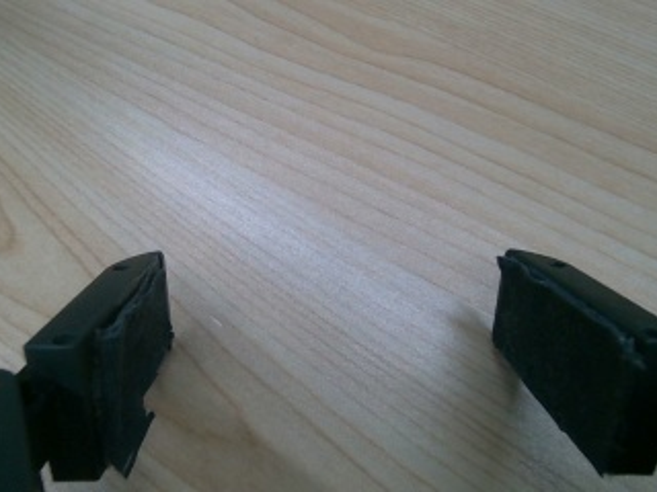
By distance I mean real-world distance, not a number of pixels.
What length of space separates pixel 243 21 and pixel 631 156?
0.448 ft

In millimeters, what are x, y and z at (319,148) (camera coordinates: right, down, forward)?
(-3, -30, 135)

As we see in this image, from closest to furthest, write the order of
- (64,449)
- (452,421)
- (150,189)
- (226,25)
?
(64,449) < (452,421) < (150,189) < (226,25)

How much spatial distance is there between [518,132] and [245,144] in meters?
0.09

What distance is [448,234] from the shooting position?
0.12 m

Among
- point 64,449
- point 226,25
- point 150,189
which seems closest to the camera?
point 64,449

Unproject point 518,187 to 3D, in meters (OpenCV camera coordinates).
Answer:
(0.055, -0.017, 0.134)

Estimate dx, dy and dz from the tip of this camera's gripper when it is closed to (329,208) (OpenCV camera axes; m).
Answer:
(0.000, -0.017, 0.013)

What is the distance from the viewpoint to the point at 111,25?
0.513ft

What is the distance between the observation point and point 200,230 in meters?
0.12

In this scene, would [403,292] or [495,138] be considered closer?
[403,292]

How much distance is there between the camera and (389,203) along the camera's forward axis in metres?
0.13

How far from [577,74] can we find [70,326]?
6.69 inches

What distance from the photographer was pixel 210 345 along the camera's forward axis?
10.5 cm

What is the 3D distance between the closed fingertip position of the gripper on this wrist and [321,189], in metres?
0.03

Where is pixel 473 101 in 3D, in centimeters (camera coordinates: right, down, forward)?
(4.7, -4.7, 14.9)

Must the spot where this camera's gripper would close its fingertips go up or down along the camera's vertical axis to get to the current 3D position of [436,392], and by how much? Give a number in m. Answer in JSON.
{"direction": "down", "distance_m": 0.027}

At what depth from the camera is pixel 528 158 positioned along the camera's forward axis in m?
0.14

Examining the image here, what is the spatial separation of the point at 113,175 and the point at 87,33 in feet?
0.22

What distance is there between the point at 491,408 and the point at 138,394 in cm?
7.6

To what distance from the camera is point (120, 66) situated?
5.77 inches

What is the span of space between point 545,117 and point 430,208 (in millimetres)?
54

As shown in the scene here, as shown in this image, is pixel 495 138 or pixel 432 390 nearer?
pixel 432 390

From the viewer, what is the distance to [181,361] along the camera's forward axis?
4.04 inches

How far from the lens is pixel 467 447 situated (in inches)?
3.91

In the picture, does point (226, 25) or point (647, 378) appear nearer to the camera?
point (647, 378)

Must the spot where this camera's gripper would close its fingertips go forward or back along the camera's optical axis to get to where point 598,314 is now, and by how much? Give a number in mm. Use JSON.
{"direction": "back", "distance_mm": 45}
